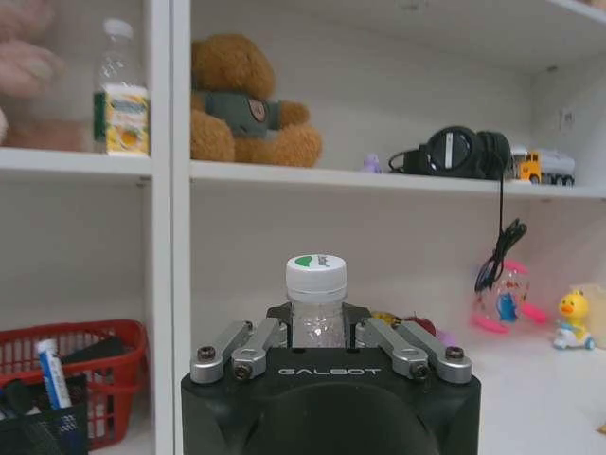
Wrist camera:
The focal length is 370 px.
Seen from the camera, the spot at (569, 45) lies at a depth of 83.0 centimetres.
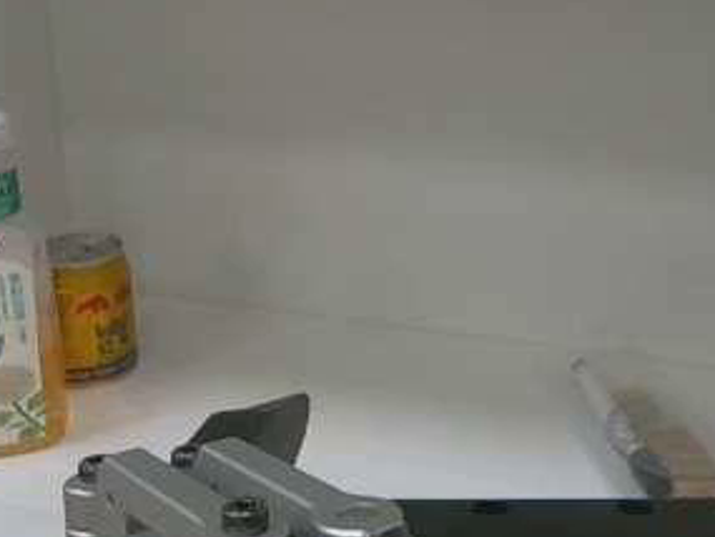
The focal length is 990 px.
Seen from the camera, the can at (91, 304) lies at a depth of 68.0 centimetres.
